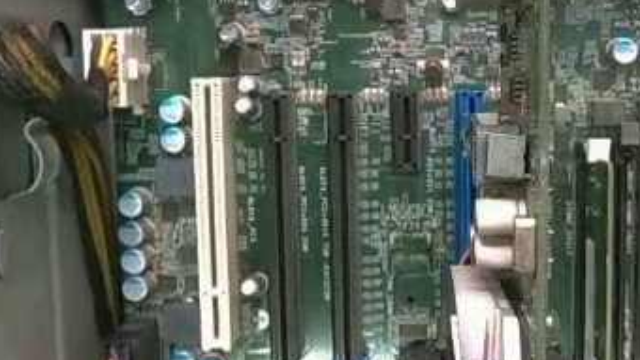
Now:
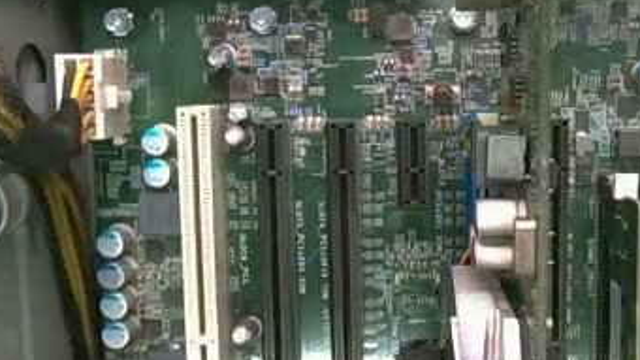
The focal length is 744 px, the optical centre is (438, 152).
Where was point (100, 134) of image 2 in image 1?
[123, 102]
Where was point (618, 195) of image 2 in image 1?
[591, 158]
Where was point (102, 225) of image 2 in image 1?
[122, 188]
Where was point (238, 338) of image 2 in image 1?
[246, 290]
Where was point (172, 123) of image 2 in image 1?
[187, 94]
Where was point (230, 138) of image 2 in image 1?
[240, 107]
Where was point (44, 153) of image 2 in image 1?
[78, 112]
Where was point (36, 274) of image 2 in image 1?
[64, 229]
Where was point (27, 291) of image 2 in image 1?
[56, 243]
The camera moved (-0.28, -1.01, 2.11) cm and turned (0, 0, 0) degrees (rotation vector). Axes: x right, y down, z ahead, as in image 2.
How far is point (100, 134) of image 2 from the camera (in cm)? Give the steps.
In image 1: (123, 102)
Lens distortion: small
Corrected for the turn = (123, 102) rotated by (0, 0, 0) degrees = (123, 102)
Parallax in y = 102 - 134 = -32 px
Pixels from centre = 102 - 152 = -50 px
Depth = (focal length × move down - pixels from centre × move ahead) / parallax = (744 × (-1.01) - (-50) × 2.11) / (-32) = (-751.44 - (-105.5)) / (-32) = -645.94 / (-32) = 20.2 cm
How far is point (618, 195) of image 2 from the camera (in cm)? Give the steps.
In image 1: (591, 158)
Lens distortion: small
Corrected for the turn = (591, 158) rotated by (0, 0, 0) degrees = (591, 158)
Parallax in y = 158 - 195 = -37 px
Pixels from centre = 158 - 152 = 6 px
Depth = (focal length × move down - pixels from centre × move ahead) / parallax = (744 × (-1.01) - 6 × 2.11) / (-37) = (-751.44 - 12.66) / (-37) = -764.1 / (-37) = 20.7 cm
